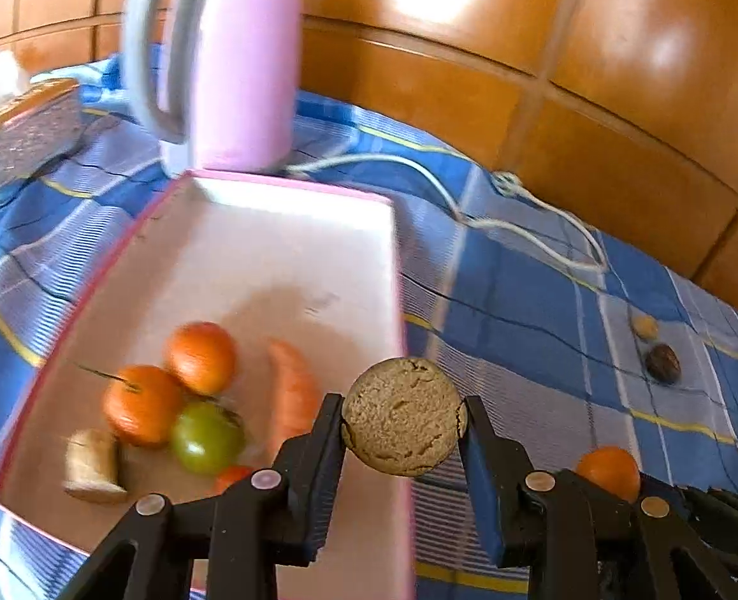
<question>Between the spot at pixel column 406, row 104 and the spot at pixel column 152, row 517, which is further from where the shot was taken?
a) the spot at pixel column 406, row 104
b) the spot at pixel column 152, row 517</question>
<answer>a) the spot at pixel column 406, row 104</answer>
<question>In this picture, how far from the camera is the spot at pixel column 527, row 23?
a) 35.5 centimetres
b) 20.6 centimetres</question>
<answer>a) 35.5 centimetres</answer>
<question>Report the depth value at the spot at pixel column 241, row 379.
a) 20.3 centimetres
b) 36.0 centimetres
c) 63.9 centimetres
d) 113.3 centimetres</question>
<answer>a) 20.3 centimetres</answer>
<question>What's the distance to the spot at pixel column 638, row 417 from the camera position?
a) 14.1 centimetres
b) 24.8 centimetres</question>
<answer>b) 24.8 centimetres</answer>
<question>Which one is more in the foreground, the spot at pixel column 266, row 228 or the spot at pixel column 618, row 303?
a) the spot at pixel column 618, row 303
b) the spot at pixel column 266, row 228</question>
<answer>b) the spot at pixel column 266, row 228</answer>
